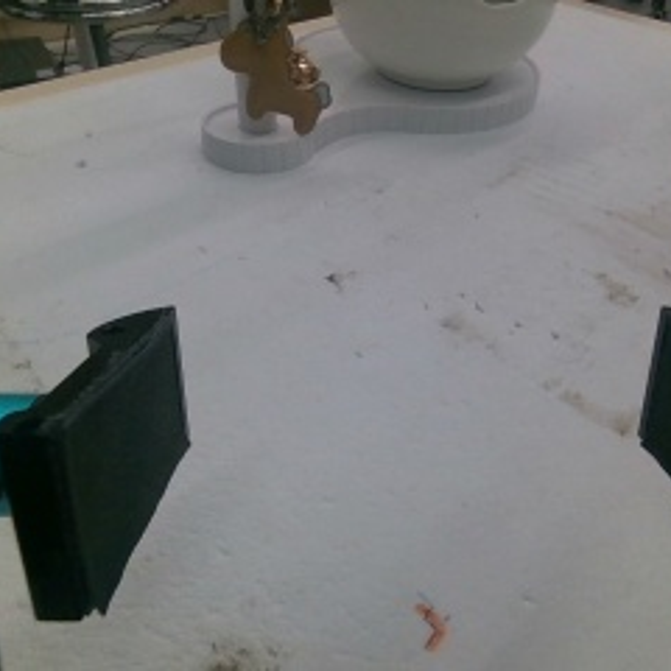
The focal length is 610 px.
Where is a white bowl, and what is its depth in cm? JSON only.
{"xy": [437, 43], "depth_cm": 32.9}
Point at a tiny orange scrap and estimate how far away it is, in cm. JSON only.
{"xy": [423, 608], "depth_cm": 15.0}
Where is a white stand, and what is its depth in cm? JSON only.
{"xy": [378, 104], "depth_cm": 34.9}
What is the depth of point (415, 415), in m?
0.196
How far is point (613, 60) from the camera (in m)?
0.493
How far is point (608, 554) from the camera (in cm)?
16.4
